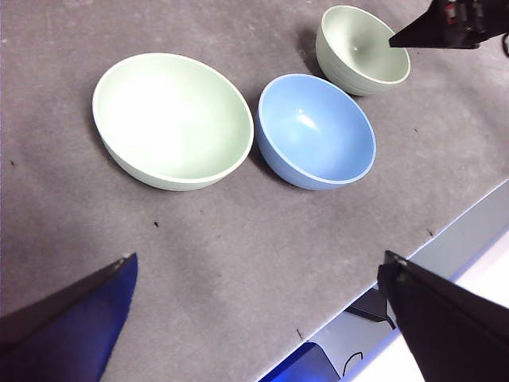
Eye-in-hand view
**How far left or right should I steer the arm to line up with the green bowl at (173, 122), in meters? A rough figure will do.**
0.09 meters to the left

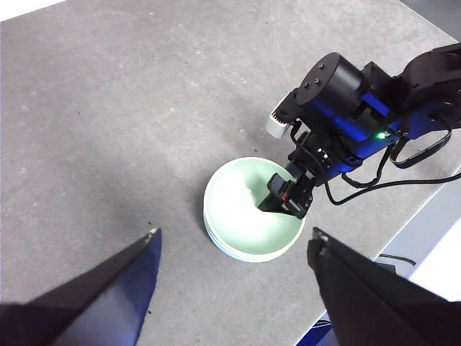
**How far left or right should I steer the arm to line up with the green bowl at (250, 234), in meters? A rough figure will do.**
0.02 meters to the right

